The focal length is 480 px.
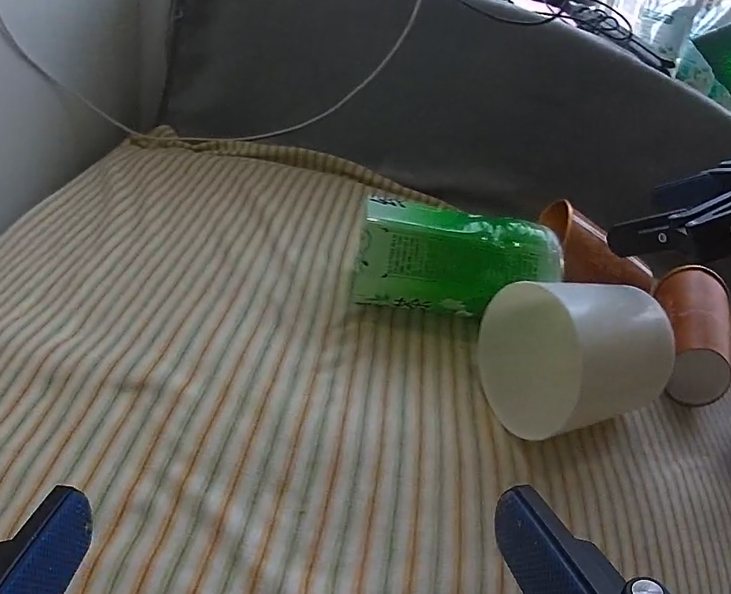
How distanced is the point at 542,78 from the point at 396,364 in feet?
1.06

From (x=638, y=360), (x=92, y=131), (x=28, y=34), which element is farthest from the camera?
(x=92, y=131)

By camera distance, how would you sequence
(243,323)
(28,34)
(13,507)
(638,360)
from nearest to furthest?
(13,507)
(638,360)
(243,323)
(28,34)

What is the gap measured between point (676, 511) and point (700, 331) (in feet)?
0.40

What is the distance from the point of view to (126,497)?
0.15 m

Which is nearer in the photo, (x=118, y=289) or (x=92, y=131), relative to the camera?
(x=118, y=289)

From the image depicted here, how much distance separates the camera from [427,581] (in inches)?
6.11

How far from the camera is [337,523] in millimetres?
168

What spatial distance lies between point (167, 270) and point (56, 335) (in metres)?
0.08

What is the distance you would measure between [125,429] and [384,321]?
0.499ft

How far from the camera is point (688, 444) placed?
0.820 feet

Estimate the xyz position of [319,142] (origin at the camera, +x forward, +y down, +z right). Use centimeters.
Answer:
(45.4, -15.0, -4.1)

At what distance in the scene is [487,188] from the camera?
45.6cm

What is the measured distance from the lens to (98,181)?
1.116ft

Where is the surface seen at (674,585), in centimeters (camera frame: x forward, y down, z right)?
(16.6, 12.9, 15.6)

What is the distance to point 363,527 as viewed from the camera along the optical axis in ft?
0.55

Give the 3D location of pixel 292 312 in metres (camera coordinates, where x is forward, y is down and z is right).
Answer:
(0.263, 0.008, -0.040)

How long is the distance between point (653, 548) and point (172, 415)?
23.7 centimetres

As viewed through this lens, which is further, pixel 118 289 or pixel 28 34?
pixel 28 34

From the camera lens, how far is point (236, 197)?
0.35 metres

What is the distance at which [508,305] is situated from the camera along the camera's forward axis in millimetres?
227

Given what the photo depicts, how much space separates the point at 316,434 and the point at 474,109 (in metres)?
0.35
